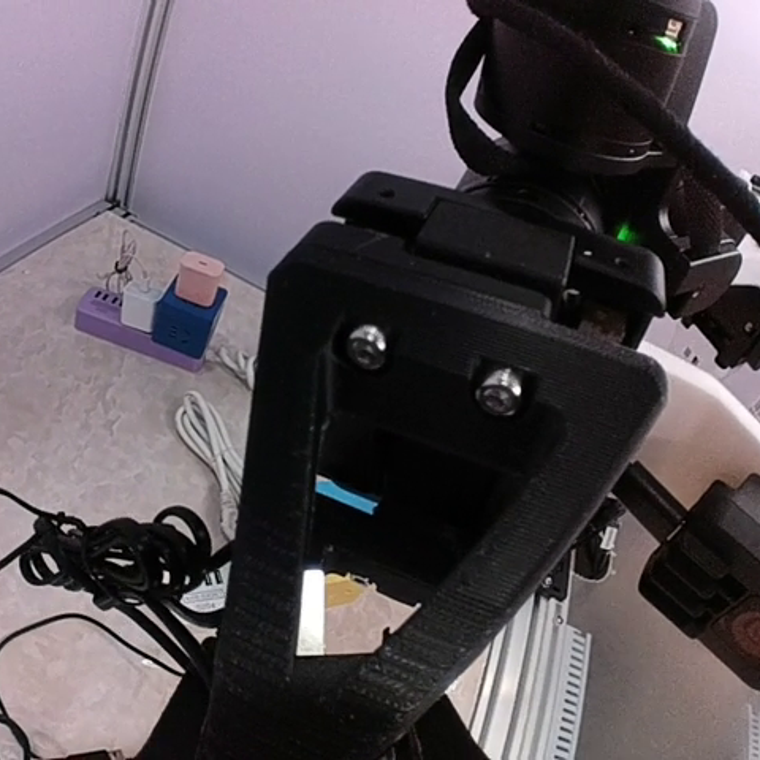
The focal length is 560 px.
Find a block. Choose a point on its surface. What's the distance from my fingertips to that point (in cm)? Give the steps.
Where the fingertips would meet: pixel (304, 657), depth ≈ 9.4 cm
Block: pixel (186, 325), depth ≈ 57.5 cm
Forward = object depth - fingertip depth = 57.5 - 9.4 = 48.1 cm
Right of the fingertips ≈ -11.8 cm
Down from the fingertips ≈ -10.8 cm
Distance = sqrt(forward^2 + right^2 + down^2) = sqrt(48.1^2 + (-11.8)^2 + (-10.8)^2) = 50.7 cm
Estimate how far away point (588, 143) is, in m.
0.129
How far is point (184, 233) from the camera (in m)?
0.867
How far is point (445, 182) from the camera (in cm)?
66.2
